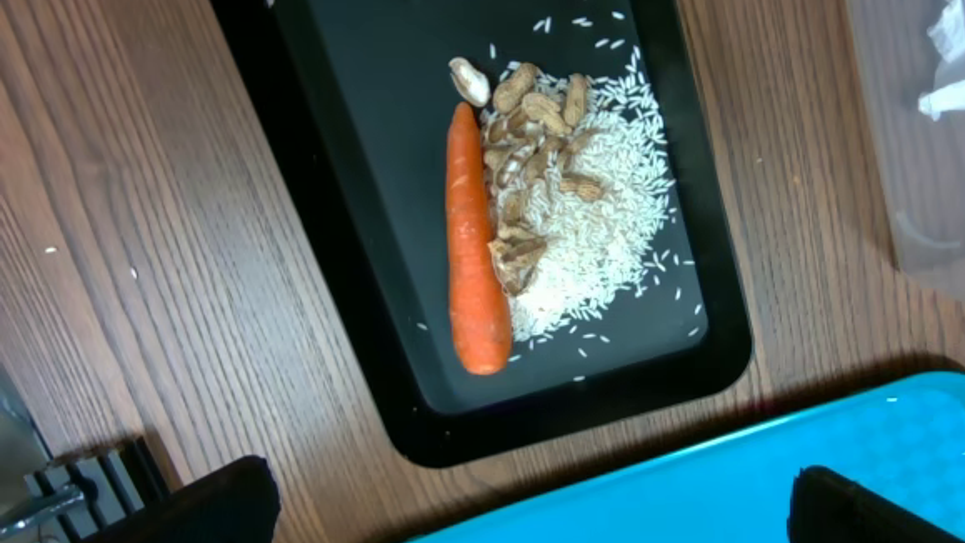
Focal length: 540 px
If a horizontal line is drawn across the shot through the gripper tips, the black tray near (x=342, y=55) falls above it.
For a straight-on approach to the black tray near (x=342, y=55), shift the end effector 10 cm left and 6 cm up.
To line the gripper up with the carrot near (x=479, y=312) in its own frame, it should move 3 cm left and 5 cm down.
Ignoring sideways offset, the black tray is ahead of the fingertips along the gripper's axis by 22 cm.
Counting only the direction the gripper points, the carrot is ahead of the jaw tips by 17 cm.
